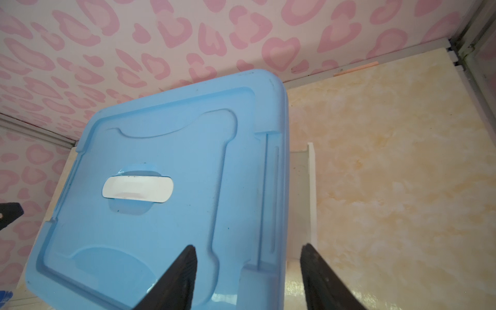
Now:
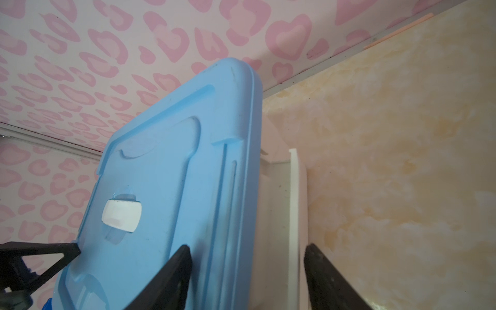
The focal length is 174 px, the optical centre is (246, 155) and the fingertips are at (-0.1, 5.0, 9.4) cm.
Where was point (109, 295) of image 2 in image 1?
[143, 260]
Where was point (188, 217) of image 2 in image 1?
[231, 185]
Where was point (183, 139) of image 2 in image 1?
[220, 127]
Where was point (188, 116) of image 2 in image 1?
[221, 108]
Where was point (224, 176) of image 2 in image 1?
[267, 158]
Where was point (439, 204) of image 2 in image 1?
[374, 189]
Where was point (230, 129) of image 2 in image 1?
[274, 124]
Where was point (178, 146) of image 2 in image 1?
[214, 131]
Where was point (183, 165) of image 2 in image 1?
[223, 147]
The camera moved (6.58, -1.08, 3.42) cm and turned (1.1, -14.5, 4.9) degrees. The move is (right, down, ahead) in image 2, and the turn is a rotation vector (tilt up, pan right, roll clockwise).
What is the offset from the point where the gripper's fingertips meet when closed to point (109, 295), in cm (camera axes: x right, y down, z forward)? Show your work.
Match in image 1: (143, 260)
Lens distortion: small
Corrected for the turn = (143, 260) rotated by (-1.1, 14.5, -4.9) degrees = (203, 260)
Parallax in x = 203 - 109 = 94 px
Pixels from centre = 203 - 246 = -43 px
Depth = (focal length * move right - pixels from centre * move ahead) / parallax = (174 * 6.58 - (-43) * 3.42) / 94 = (1144.92 - (-147.06)) / 94 = 1291.98 / 94 = 13.7 cm
Right of the camera: about -10.9 cm
Down from the camera: about 10.4 cm
From the fingertips = (right, down, depth) - fingertips = (-10.9, 10.4, 13.7) - (-0.1, 5.0, 9.4) = (-10.8, 5.4, 4.3) cm
Between the fingers? no
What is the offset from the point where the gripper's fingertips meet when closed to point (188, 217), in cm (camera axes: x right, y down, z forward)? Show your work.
Match in image 1: (231, 185)
Lens distortion: small
Corrected for the turn = (231, 185) rotated by (-1.1, 14.5, -4.9) degrees = (278, 188)
Parallax in x = 278 - 188 = 90 px
Pixels from centre = 278 - 246 = 32 px
Depth = (focal length * move right - pixels from centre * move ahead) / parallax = (174 * 6.58 - 32 * 3.42) / 90 = (1144.92 - 109.44) / 90 = 1035.48 / 90 = 11.5 cm
Right of the camera: about -3.8 cm
Down from the camera: about 3.8 cm
From the fingertips = (right, down, depth) - fingertips = (-3.8, 3.8, 11.5) - (-0.1, 5.0, 9.4) = (-3.7, -1.2, 2.1) cm
Between the fingers? no
